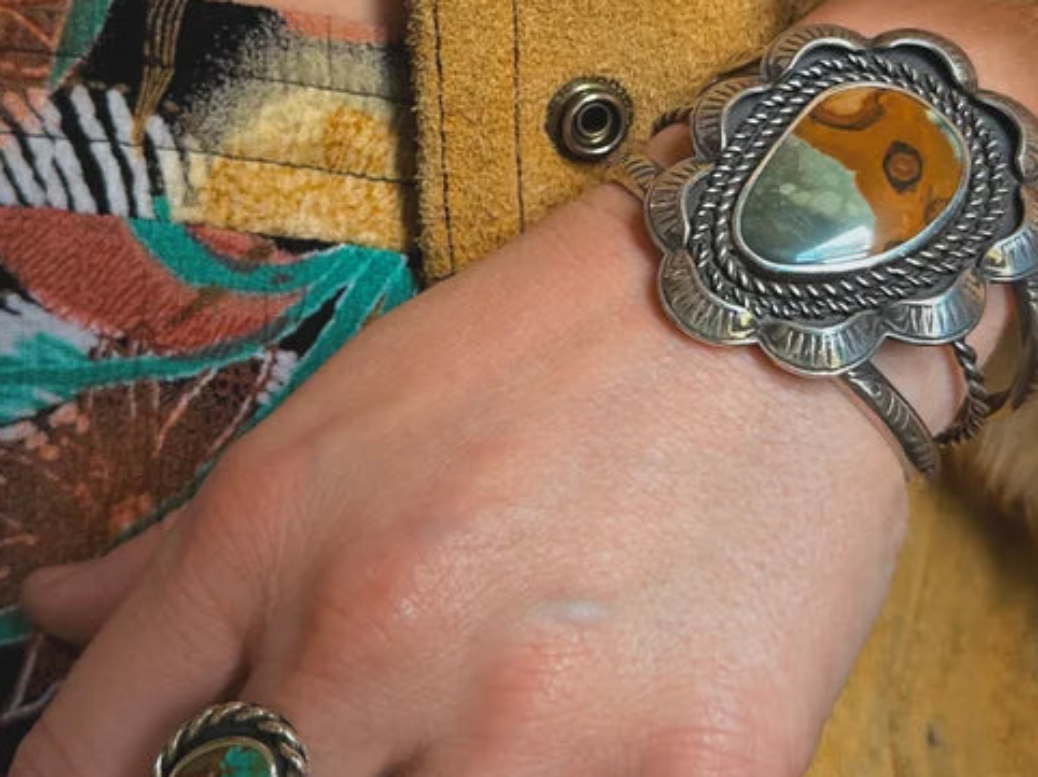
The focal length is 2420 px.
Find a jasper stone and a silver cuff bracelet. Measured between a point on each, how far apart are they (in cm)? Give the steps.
Jasper stone: pixel (851, 179), depth ≈ 33.7 cm
Silver cuff bracelet: pixel (858, 218), depth ≈ 33.4 cm
Difference in the image plane ≈ 0.5 cm
Depth difference = 33.7 - 33.4 = 0.3 cm
Total distance = √(difference in the image plane² + depth difference²) = √(0.5² + 0.3²) = 0.6 cm
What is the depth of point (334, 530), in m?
0.324
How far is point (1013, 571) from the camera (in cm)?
46.4
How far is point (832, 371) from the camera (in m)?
0.327
